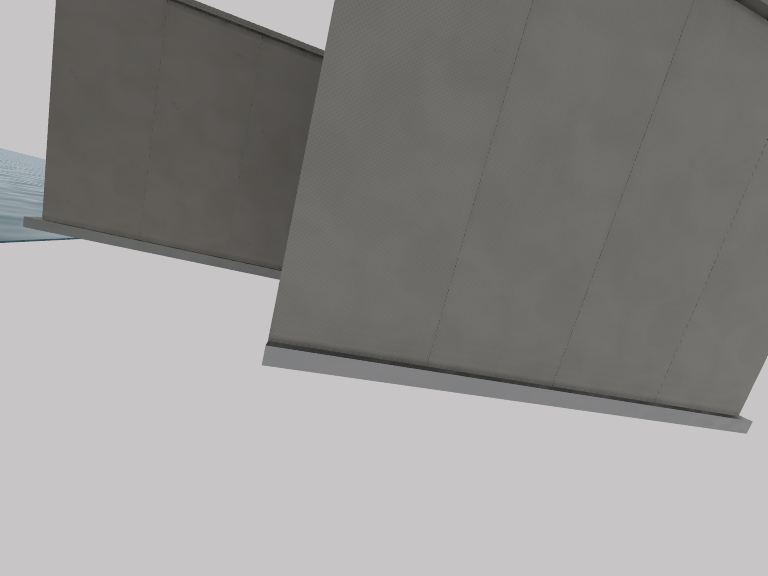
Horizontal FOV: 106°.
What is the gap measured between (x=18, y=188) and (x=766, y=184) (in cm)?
1189.4

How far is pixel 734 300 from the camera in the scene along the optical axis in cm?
189.4

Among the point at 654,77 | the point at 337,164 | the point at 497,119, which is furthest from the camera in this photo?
the point at 654,77

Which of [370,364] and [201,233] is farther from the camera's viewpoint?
[201,233]

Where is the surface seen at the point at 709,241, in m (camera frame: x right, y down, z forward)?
(1.960, -0.280, 1.760)

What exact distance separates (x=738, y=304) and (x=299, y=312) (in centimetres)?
276.5

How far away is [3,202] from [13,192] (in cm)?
201.4

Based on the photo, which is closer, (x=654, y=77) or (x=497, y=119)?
(x=497, y=119)

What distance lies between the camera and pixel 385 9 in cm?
121.0

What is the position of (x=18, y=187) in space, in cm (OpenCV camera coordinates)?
(-860.1, -236.5, 688.0)

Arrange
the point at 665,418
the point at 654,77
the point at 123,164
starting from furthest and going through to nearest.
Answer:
the point at 123,164 → the point at 665,418 → the point at 654,77

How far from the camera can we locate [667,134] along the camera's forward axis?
156.4 centimetres

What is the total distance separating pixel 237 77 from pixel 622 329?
12.538 ft

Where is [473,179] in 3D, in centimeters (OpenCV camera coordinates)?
(43.5, -52.8, 142.2)

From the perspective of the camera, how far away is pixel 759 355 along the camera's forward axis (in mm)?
2042

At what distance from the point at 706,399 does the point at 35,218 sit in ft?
18.827

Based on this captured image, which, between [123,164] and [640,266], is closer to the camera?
[640,266]

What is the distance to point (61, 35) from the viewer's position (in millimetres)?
2542

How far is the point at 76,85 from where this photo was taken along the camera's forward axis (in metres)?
2.628

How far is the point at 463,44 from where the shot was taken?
1.291 meters

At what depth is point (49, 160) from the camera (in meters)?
2.701

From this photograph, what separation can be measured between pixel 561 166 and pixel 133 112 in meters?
3.635

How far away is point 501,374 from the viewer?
1682 millimetres
